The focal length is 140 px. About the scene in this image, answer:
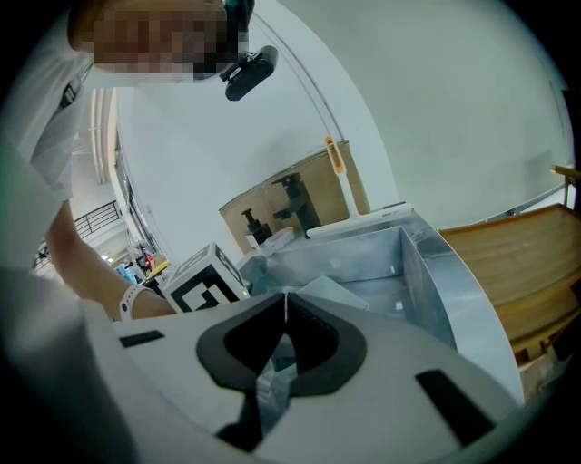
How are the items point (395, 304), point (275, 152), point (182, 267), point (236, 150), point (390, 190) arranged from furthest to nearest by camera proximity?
point (236, 150)
point (275, 152)
point (390, 190)
point (395, 304)
point (182, 267)

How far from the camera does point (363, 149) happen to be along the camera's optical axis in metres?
0.30

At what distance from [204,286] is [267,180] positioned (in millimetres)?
413

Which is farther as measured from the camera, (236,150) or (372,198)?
(236,150)

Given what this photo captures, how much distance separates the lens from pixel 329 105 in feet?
0.93

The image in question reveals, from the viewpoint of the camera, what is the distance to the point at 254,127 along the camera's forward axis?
0.41 metres

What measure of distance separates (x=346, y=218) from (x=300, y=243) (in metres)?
0.16

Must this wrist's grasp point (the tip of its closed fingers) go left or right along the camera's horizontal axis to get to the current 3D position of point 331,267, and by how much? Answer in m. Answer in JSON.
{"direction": "right", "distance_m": 0.110}

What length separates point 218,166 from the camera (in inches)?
21.08

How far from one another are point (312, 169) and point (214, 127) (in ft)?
1.55

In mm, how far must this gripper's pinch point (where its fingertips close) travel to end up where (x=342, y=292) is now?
224

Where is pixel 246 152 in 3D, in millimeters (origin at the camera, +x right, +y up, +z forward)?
(-163, 285, 459)

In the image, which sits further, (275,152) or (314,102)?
(275,152)

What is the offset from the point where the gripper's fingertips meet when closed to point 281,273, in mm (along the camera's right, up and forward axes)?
(-19, -82, 301)

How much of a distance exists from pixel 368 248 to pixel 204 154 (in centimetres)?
74.4

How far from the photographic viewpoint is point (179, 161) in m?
0.64

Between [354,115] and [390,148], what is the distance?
0.456 ft

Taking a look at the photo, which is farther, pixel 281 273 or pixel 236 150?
pixel 236 150

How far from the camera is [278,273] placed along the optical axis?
0.41 m

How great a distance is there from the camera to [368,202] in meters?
0.35

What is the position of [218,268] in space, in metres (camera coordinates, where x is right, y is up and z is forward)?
(-0.065, -0.036, 0.113)

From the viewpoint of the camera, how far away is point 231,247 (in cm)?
73.8

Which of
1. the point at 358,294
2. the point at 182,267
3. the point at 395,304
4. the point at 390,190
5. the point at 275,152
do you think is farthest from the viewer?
the point at 275,152

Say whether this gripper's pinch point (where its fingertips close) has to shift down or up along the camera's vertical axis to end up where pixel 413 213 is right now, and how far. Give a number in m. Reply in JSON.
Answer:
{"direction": "up", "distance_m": 0.086}

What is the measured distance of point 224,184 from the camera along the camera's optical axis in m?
0.56

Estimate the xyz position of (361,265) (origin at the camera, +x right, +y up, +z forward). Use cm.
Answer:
(16.5, -8.5, 29.2)

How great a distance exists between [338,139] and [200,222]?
85.5cm
